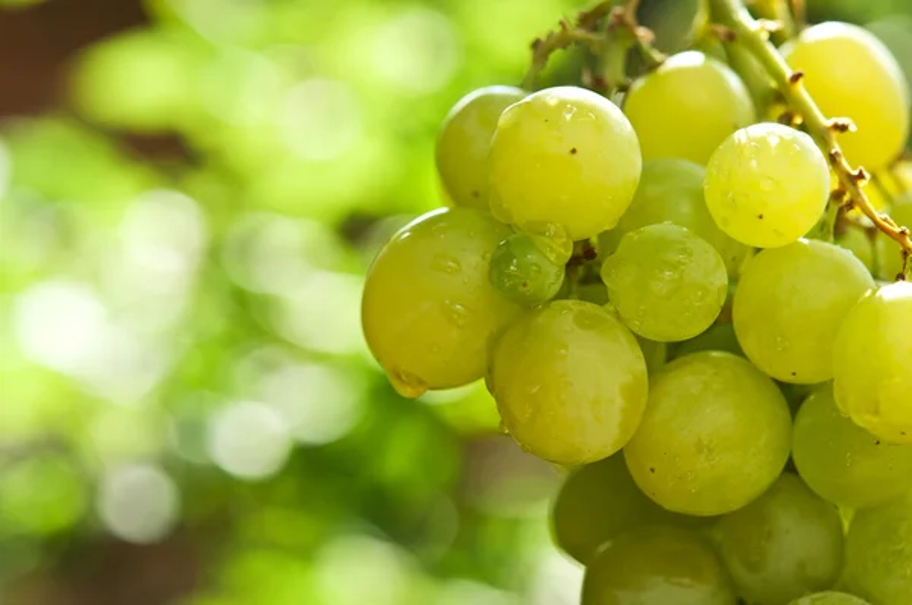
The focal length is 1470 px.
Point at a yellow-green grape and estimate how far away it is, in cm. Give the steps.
Pixel: (435, 301)
Edges: (411, 395), (458, 209)
Span in pixels = √((458 − 411)² + (395 − 209)²) = 192 px
Physical span ≈ 2.0 cm
Distance = focal length × physical span ÷ span in pixels = 1470 × 2.0 ÷ 192 = 15.3 cm
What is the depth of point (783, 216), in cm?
14.9
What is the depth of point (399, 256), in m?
0.154
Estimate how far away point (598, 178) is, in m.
0.147
